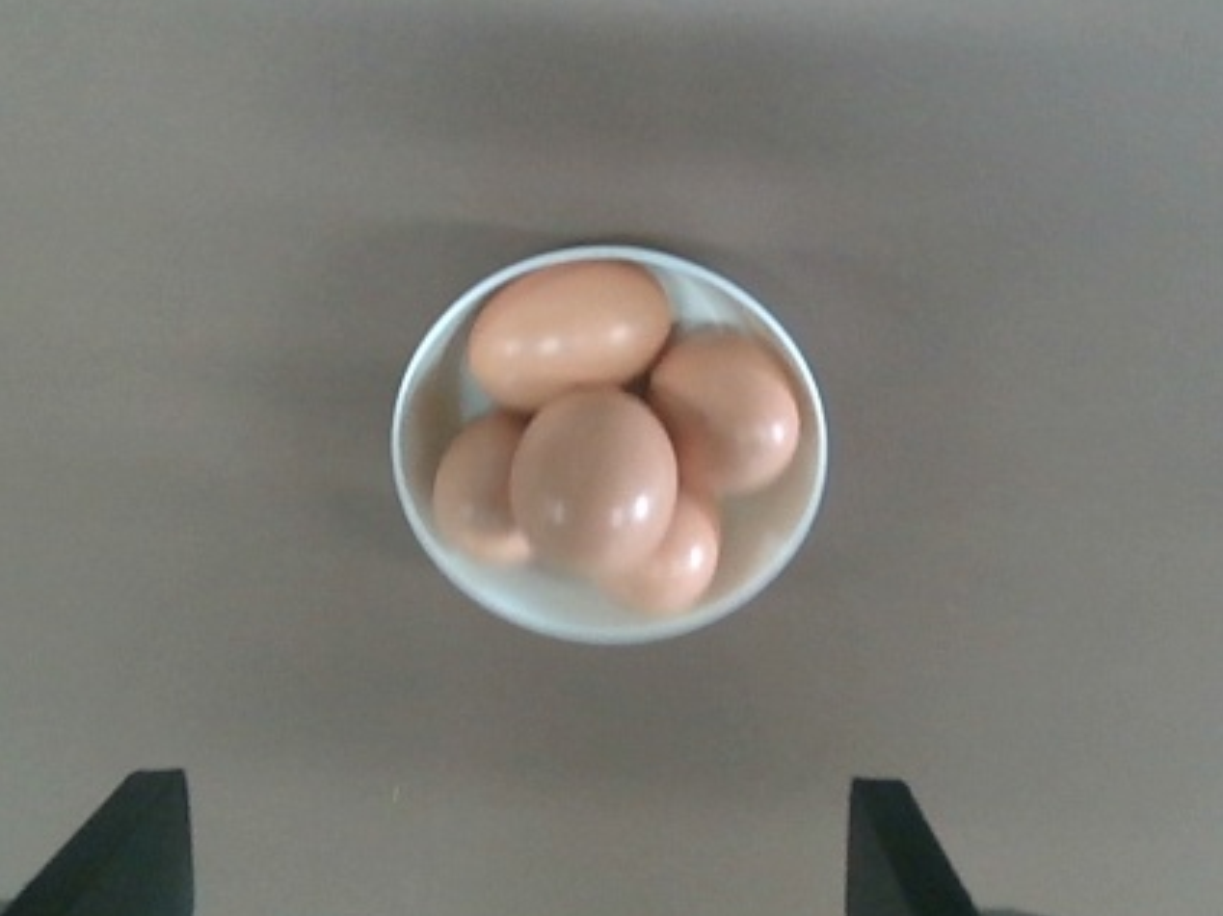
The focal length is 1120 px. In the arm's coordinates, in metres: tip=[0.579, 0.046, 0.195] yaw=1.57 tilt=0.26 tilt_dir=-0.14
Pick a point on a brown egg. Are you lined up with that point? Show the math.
Brown egg: pixel (576, 322)
Where the gripper would land: (576, 438)
Offset right in the picture ≈ -0.001 m
Offset up in the picture ≈ 0.025 m
Picture right, in the arm's axes = (cos(yaw), sin(yaw)) = (cos(1.57), sin(1.57)) = (0.001, 1.000)
Picture up, in the arm's axes = (-sin(yaw), cos(yaw)) = (-1.000, 0.001)
Move = offset right * picture right + offset up * picture up = -0.001 * (0.001, 1.000) + 0.025 * (-1.000, 0.001) = (-0.025, -0.001) m
Target = tip + move = (0.579, 0.046) + (-0.025, -0.001) = (0.554, 0.045) m
Distance to move = sqrt((-0.025)^2 + (-0.001)^2) = 0.025 m
Lined up (within 0.02 m)? 0.025 >= 0.02, so no
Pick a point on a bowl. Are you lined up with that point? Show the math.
Bowl: pixel (761, 524)
Where the gripper would land: (576, 438)
Offset right in the picture ≈ 0.052 m
Offset up in the picture ≈ -0.036 m
Picture right, in the arm's axes = (cos(yaw), sin(yaw)) = (cos(1.57), sin(1.57)) = (0.001, 1.000)
Picture up, in the arm's axes = (-sin(yaw), cos(yaw)) = (-1.000, 0.001)
Move = offset right * picture right + offset up * picture up = 0.052 * (0.001, 1.000) + (-0.036) * (-1.000, 0.001) = (0.036, 0.052) m
Target = tip + move = (0.579, 0.046) + (0.036, 0.052) = (0.615, 0.098) m
Distance to move = sqrt(0.036^2 + 0.052^2) = 0.063 m
Lined up (within 0.02 m)? 0.063 >= 0.02, so no
